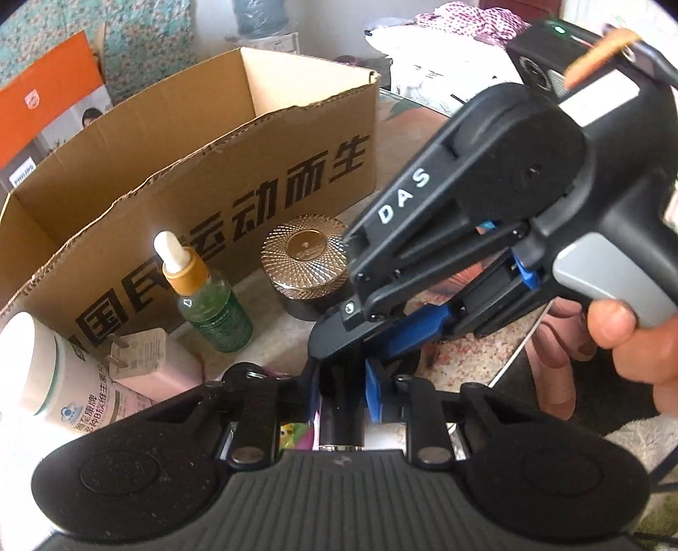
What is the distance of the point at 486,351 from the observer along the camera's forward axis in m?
0.195

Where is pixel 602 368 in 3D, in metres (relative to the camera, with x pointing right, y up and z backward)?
(0.716, -0.217, -0.626)

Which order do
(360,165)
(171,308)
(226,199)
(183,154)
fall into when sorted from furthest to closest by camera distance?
(183,154), (360,165), (171,308), (226,199)

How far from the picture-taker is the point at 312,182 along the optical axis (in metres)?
0.217

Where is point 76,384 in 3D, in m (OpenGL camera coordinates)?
(-0.137, -0.049, -0.115)

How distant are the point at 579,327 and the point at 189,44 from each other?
6.529 ft

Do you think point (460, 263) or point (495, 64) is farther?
point (495, 64)

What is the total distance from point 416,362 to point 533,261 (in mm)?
103

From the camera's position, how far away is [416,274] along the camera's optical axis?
10.9cm

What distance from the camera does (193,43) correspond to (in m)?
1.115

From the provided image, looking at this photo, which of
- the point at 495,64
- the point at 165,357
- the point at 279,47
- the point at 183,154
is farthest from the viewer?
the point at 279,47

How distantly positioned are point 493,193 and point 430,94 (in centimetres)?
59.5

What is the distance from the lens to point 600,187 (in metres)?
0.075

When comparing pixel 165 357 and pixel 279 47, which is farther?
pixel 279 47

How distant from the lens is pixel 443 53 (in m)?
0.433

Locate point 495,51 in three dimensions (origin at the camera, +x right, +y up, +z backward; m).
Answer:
(0.251, 0.387, -0.360)

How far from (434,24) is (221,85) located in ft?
1.468

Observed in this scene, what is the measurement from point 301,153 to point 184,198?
0.080 meters

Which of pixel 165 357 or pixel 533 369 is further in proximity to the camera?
pixel 533 369

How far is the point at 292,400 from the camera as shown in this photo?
0.319ft

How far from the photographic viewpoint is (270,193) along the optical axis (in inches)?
7.76

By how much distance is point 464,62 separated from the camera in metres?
0.414

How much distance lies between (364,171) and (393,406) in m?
0.203
